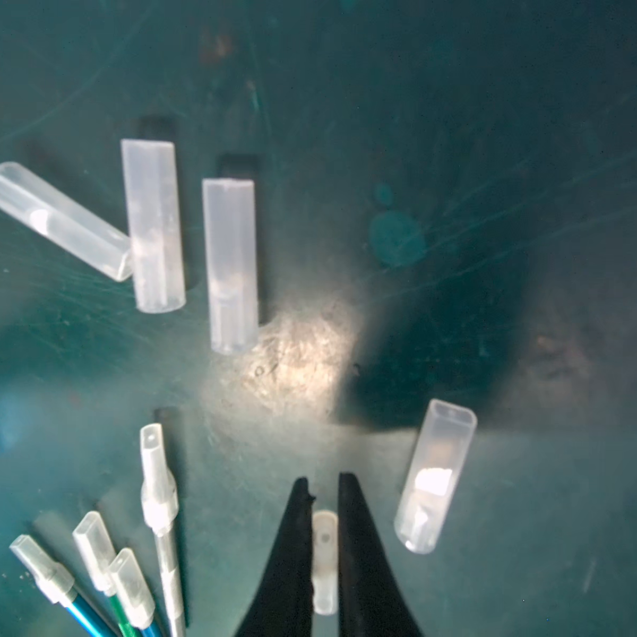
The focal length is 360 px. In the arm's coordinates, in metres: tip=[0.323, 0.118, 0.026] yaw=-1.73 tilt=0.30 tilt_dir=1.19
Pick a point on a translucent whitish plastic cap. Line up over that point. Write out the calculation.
Translucent whitish plastic cap: pixel (325, 551)
Spot straight below the gripper: (335, 453)
Gap right in the image ≈ 0.003 m
Gap up in the image ≈ -0.016 m
Image right, in the arm's axes = (cos(yaw), sin(yaw)) = (cos(-1.73), sin(-1.73)) = (-0.159, -0.987)
Image up, in the arm's axes = (-sin(yaw), cos(yaw)) = (0.987, -0.159)
Move = gap right × image right + gap up × image up = 0.003 × (-0.159, -0.987) + (-0.016) × (0.987, -0.159) = (-0.016, 0.000) m
Goal = tip + move = (0.323, 0.118) + (-0.016, 0.000) = (0.307, 0.118) m
Length of the move = √((-0.016)² + 0.000²) = 0.016 m
Lined up to begin with (within 0.02 m)? 0.016 < 0.02, so yes
